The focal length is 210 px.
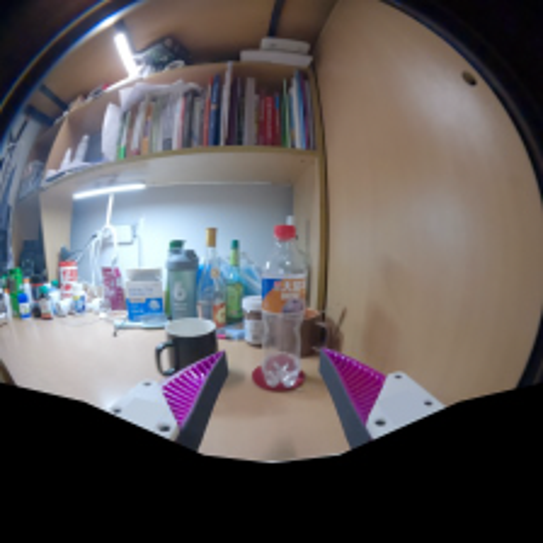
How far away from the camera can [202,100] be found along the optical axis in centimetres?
44.3

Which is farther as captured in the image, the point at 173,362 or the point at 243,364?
the point at 243,364

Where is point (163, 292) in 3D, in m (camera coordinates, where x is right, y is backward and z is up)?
(-0.343, -0.602, -0.068)

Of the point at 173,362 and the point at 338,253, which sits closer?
the point at 173,362

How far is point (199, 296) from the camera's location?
0.549 metres

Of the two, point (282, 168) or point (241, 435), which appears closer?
point (241, 435)

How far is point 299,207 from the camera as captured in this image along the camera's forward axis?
2.171 ft

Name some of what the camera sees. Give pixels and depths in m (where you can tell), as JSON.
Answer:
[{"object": "bookshelf", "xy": [195, 122], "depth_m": 0.463}, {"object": "clear glass", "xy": [282, 347]}, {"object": "clear plastic bottle", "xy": [287, 263]}, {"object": "black mug", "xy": [187, 347], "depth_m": 0.288}, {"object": "small dark red coaster", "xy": [260, 379]}, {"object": "wooden panel", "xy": [425, 170], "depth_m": 0.176}]

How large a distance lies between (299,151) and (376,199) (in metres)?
0.265

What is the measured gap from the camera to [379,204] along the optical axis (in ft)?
0.933

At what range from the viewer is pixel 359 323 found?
1.124 feet

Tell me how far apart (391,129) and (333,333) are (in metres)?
0.418

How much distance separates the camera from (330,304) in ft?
1.552

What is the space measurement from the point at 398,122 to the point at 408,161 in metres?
0.066

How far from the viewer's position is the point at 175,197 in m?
0.774

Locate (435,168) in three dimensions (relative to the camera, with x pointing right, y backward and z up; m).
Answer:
(0.181, -0.159, 0.113)

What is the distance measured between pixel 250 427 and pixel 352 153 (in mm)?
483

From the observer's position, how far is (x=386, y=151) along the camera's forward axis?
0.795ft
